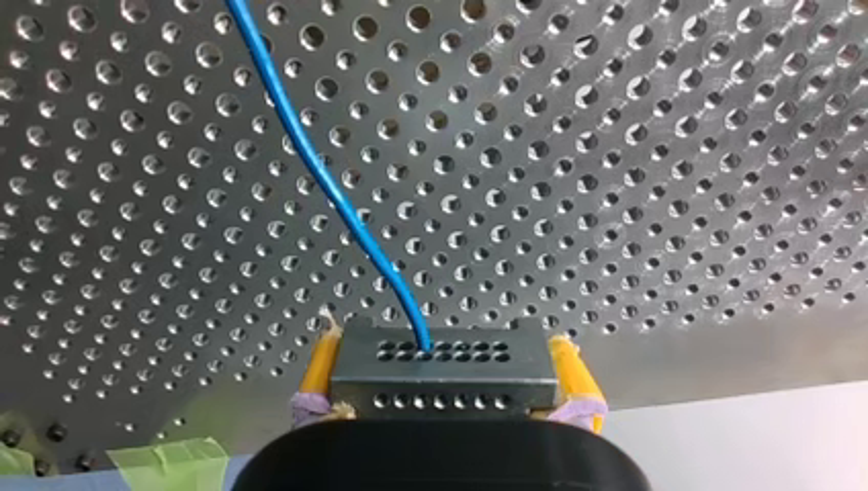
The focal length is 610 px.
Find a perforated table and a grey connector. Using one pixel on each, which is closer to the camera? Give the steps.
Perforated table: at (664, 174), depth ~ 26.7 cm
Grey connector: at (441, 387), depth ~ 11.0 cm
Compare the depths: 11.0 < 26.7
Closer to the camera: grey connector
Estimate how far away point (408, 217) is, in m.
0.28
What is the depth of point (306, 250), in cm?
28.8
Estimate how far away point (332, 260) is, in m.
0.29
